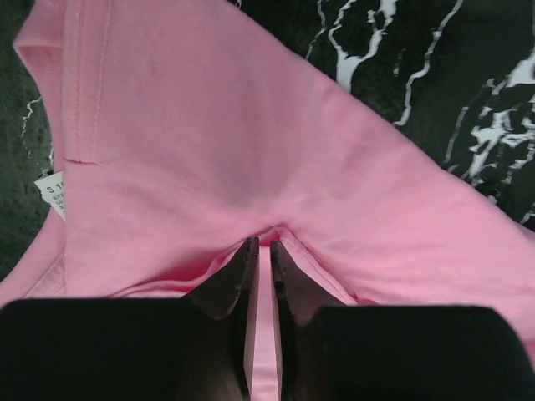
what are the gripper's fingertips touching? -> the pink fabric
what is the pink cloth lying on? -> a dark green marble-look surface
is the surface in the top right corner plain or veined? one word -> veined
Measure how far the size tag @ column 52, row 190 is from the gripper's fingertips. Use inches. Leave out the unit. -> 4.0
